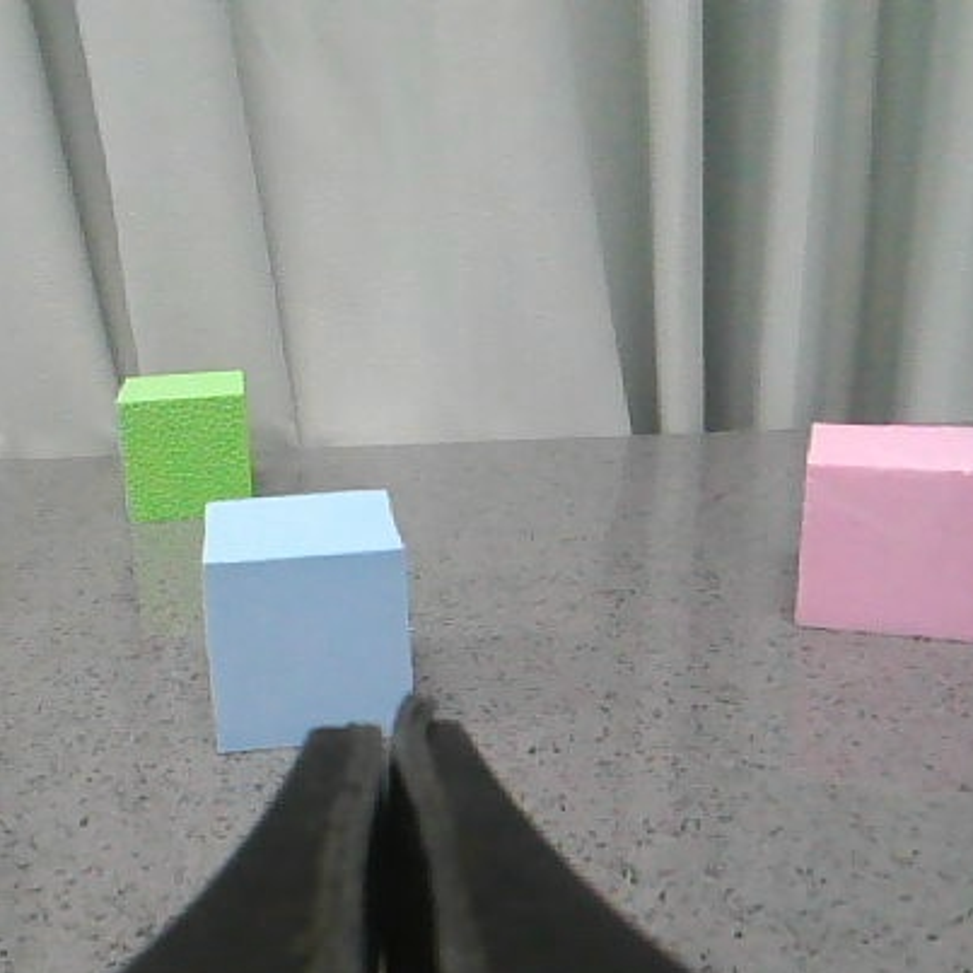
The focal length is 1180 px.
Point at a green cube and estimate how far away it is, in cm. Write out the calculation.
Position in the image: (179, 421)
Opposite edges: (121, 450), (246, 441)
Apparent span = √((246 − 121)² + (450 − 441)²) = 125 px
True span ≈ 5.9 cm
Distance = focal length × true span / apparent span = 1180 × 5.9 / 125 = 55.7 cm
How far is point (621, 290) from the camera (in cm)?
68.8
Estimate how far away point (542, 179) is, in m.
0.65
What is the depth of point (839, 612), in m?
0.41
